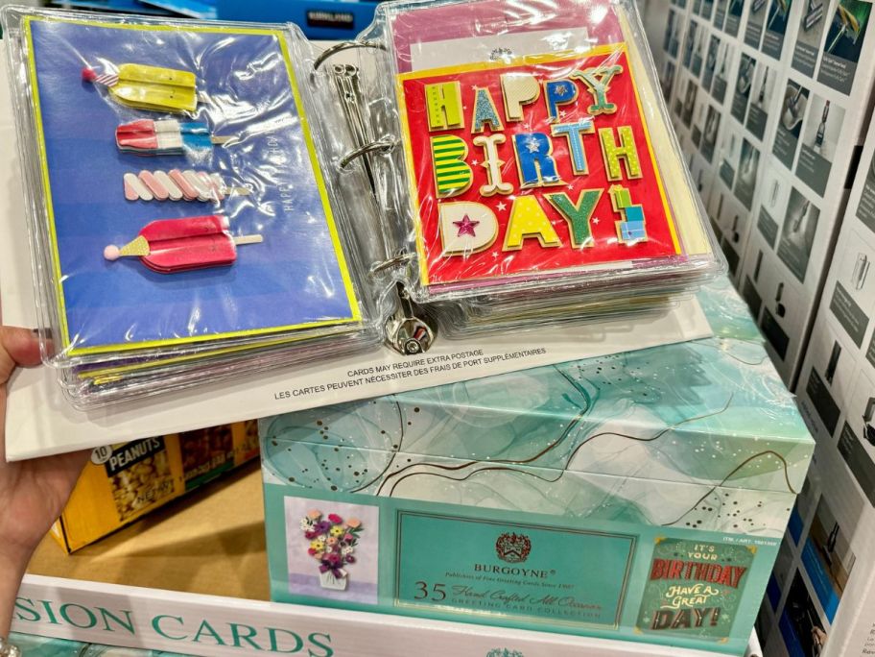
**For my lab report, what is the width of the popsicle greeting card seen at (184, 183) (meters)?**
0.137 m

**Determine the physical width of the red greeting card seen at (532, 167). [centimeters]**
12.3 cm

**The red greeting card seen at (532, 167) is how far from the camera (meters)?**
0.556 m

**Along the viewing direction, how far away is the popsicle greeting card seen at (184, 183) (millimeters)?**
547 mm

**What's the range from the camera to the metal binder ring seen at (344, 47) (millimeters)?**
599 mm

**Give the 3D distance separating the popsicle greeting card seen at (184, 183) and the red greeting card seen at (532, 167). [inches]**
6.5 in

